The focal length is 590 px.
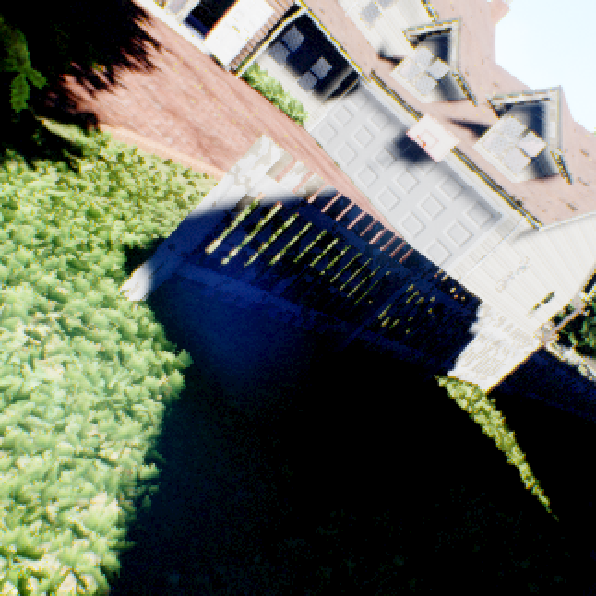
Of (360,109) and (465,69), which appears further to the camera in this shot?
(360,109)

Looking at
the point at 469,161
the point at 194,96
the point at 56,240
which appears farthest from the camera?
the point at 469,161

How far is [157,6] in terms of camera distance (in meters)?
16.6

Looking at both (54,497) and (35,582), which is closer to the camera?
(35,582)

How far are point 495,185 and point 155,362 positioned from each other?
17.5 m

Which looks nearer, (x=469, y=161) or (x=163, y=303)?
(x=163, y=303)

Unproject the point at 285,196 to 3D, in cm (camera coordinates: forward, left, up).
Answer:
(401, 8, 71)

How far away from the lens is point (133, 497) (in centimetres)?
285

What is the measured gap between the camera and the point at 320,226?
4.46 metres

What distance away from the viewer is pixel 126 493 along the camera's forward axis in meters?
2.87

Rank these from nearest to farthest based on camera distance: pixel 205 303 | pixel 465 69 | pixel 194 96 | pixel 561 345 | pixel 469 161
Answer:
pixel 205 303
pixel 194 96
pixel 469 161
pixel 465 69
pixel 561 345

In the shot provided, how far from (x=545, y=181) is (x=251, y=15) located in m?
11.1

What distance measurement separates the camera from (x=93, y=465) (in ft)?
8.73

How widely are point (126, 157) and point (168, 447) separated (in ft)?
17.3

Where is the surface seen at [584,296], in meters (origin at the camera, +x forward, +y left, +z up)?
(26.47, -13.09, 0.15)

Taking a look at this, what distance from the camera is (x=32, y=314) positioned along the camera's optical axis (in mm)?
3209

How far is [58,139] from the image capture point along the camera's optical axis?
22.2 ft

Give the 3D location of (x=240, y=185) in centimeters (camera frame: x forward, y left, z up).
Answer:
(365, 35, 71)

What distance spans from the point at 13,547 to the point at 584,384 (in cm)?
1634

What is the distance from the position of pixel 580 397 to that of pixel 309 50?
1519 cm

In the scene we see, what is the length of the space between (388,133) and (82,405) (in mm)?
20545

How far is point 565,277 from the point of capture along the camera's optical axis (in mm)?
24087

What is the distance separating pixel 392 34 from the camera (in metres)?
23.1
